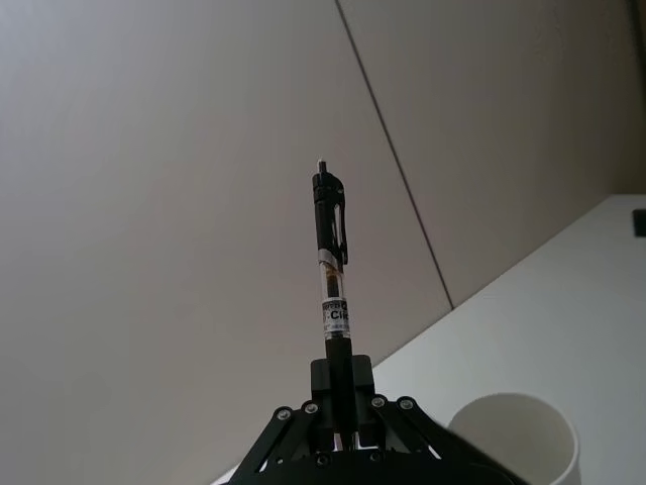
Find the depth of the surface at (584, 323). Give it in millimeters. 484 mm
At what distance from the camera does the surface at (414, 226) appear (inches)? 23.2 in
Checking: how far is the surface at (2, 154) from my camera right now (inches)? 15.7 in
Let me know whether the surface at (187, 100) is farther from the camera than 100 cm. No
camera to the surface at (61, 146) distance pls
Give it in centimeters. 41.9 cm
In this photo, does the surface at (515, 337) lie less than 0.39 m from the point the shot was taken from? No
